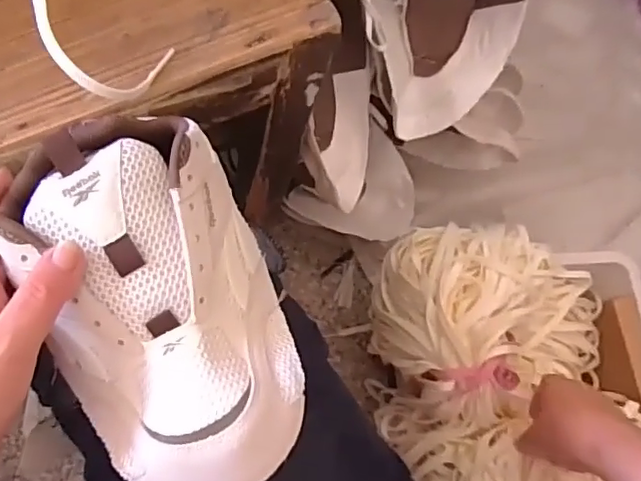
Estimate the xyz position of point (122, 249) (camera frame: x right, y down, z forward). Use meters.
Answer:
(-0.104, 0.005, 0.285)

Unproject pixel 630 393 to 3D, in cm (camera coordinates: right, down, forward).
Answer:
(31.2, 15.7, 67.7)

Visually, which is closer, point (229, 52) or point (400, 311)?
point (229, 52)

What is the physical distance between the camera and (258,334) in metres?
0.319

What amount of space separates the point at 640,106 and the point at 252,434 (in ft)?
2.837

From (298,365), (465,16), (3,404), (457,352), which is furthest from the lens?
(465,16)

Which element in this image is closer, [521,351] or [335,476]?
[335,476]

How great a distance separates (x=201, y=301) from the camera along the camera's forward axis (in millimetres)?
299

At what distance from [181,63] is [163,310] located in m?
0.156

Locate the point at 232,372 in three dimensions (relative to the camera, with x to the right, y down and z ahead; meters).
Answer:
(-0.046, 0.067, 0.289)

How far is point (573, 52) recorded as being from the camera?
0.953 m

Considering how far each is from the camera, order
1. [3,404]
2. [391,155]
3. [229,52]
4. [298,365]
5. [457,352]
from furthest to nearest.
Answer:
[391,155] > [457,352] > [229,52] > [298,365] > [3,404]

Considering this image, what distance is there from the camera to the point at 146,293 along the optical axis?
28.8 cm

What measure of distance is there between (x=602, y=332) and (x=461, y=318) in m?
0.230

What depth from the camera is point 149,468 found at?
10.86 inches

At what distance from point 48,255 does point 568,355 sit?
62.9cm

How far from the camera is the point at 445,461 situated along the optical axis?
1.990 feet

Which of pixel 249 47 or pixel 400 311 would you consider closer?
pixel 249 47

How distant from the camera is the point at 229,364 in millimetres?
292

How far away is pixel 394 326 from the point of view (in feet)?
2.093

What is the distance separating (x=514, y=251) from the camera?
62.7cm

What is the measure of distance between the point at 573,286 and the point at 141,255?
0.572 m

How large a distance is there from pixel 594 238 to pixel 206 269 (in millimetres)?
693
